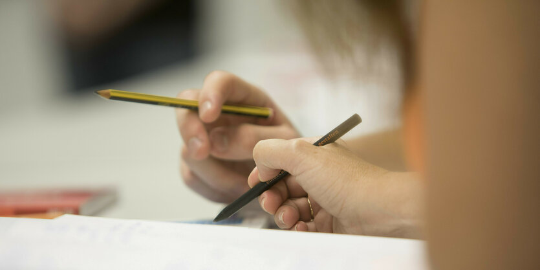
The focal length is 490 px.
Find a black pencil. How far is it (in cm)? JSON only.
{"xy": [282, 173], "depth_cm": 37.1}
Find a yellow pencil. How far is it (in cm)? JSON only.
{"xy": [182, 102], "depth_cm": 45.3}
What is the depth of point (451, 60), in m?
0.245
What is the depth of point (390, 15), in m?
0.355
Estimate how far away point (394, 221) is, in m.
0.339
